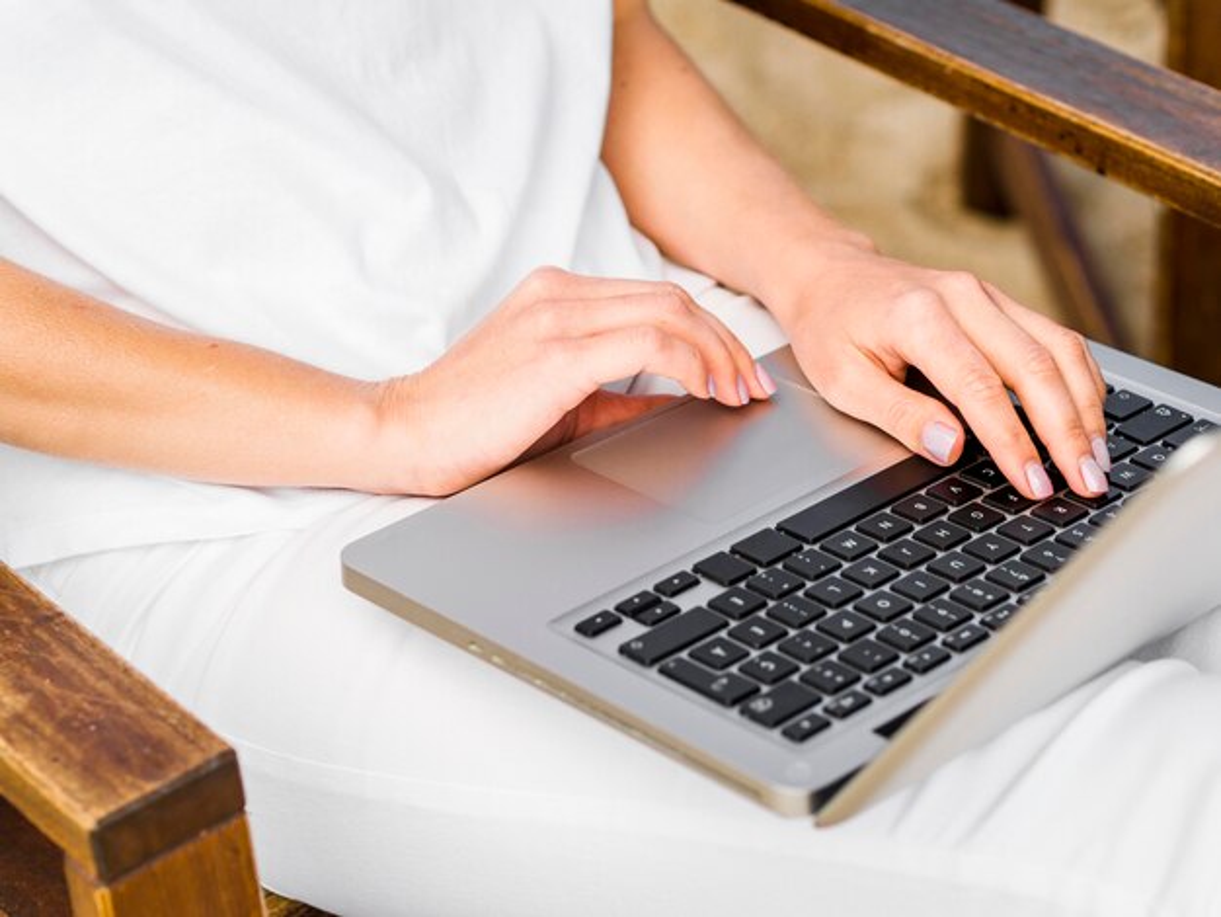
What is the length of the laptop trackpad at its widest or tallest, whichever is longer in cm?
Answer: roughly 12 cm
